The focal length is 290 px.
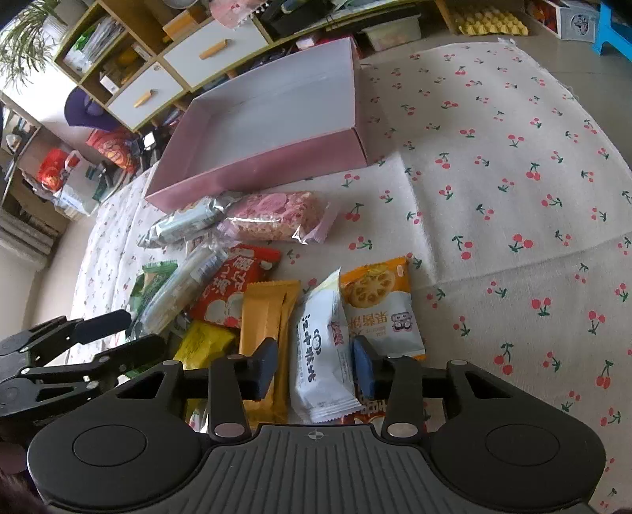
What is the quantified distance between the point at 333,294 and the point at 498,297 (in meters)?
0.102

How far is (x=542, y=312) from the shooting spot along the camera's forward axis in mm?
139

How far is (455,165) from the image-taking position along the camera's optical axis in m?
0.201

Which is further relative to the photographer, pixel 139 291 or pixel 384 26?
pixel 384 26

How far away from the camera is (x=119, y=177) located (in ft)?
4.471

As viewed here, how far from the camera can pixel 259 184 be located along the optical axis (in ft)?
0.879

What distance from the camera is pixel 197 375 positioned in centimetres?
8.8

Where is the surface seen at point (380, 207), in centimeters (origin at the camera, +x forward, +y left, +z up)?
(21.6, -4.8, 4.9)

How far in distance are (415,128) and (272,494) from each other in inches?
10.69

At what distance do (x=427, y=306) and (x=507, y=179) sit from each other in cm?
11.5

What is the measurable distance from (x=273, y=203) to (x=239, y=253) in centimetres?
4.9

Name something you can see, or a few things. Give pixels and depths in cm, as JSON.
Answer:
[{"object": "orange lotus-root chip packet", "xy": [379, 301], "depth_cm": 17.2}, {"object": "cherry-print cloth", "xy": [514, 198], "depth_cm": 17.1}, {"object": "gold-orange packet", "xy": [269, 312], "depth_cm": 19.0}]

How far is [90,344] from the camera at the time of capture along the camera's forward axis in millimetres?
324

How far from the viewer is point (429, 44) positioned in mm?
745

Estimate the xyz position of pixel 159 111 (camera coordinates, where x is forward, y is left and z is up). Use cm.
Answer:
(98.9, 67.1, 68.7)

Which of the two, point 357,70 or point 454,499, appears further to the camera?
point 357,70

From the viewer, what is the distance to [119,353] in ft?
0.468

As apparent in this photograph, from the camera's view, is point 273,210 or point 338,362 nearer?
point 338,362
